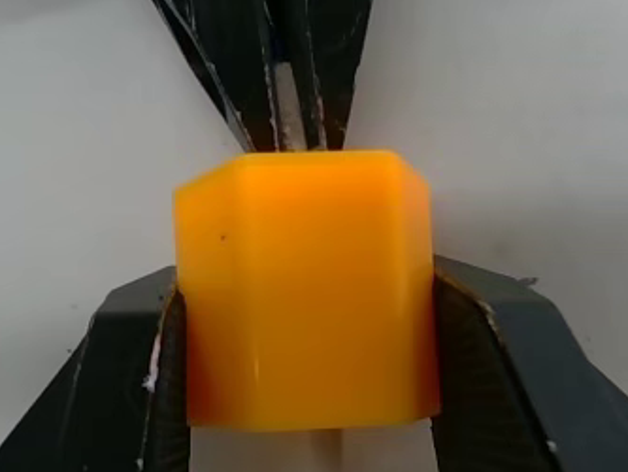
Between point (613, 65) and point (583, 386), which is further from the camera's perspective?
point (613, 65)

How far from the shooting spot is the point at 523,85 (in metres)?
0.108

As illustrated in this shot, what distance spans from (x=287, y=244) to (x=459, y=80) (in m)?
0.044

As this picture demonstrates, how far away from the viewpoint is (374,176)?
0.081 metres

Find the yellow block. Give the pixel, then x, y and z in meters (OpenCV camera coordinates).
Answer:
[304, 289], at (-0.001, 0.006, 0.078)

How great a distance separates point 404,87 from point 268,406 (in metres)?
0.052

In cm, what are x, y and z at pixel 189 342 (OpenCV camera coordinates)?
(-1.4, 1.2, 8.4)

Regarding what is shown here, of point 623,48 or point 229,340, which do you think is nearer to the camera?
point 229,340

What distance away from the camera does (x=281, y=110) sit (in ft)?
0.323

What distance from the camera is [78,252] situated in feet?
0.340

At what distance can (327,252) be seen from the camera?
79 millimetres

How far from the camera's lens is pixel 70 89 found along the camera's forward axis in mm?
108

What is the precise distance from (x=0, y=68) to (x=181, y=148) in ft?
0.105

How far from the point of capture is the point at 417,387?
81 mm

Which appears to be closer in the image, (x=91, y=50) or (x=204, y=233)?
(x=204, y=233)

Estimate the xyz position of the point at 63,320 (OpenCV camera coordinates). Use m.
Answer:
(-0.036, 0.012, 0.102)

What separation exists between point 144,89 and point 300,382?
0.173 ft

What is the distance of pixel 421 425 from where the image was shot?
0.100 metres
